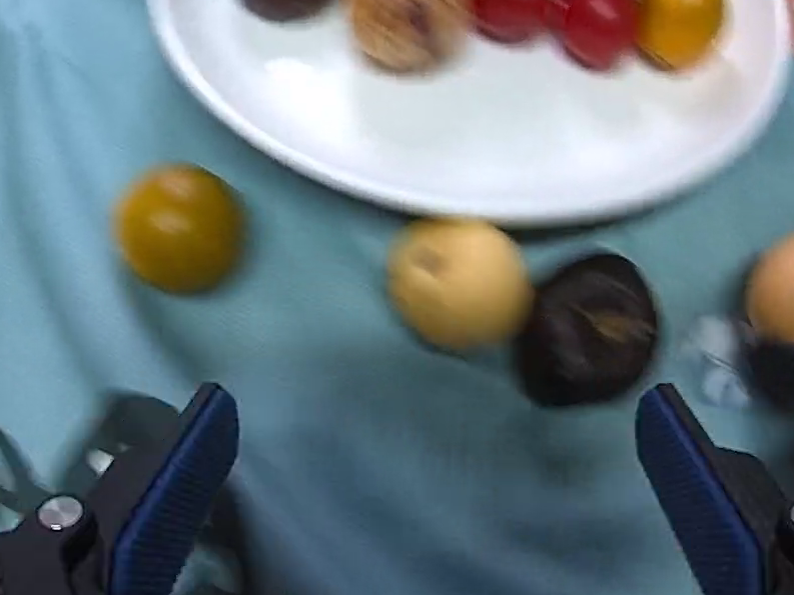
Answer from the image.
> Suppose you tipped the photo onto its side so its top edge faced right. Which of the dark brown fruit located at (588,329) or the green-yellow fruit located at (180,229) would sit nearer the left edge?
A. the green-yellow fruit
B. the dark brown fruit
B
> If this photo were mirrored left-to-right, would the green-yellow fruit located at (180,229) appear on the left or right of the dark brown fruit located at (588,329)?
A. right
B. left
A
